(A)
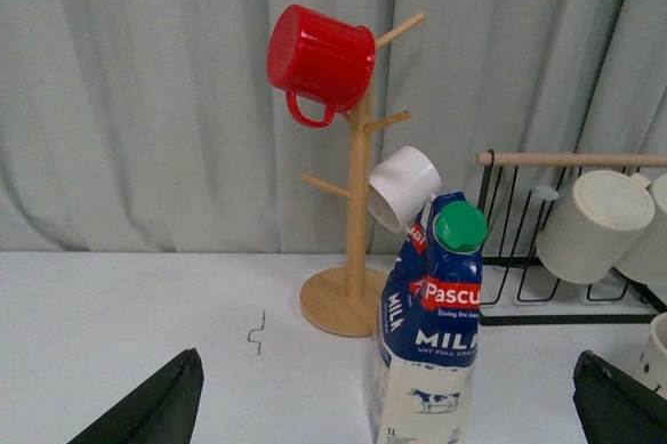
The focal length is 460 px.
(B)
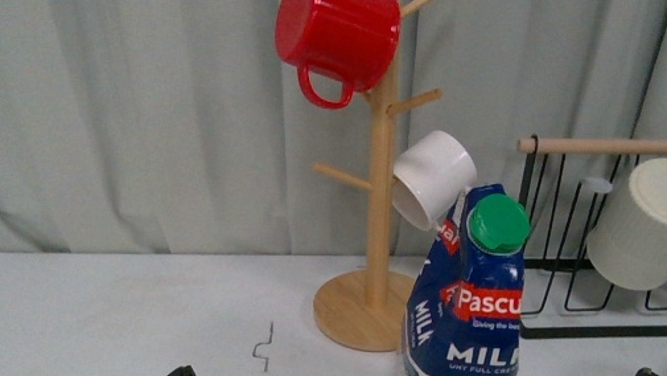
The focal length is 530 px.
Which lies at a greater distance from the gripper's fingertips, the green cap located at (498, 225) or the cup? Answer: the cup
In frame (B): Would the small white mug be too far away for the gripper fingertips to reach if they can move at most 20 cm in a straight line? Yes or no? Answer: yes
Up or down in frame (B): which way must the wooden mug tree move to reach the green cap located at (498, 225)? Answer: up
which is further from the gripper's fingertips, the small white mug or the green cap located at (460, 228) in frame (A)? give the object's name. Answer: the small white mug
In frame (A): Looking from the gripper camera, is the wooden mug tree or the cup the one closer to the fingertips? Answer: the cup
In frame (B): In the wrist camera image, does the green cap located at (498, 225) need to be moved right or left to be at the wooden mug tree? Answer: left
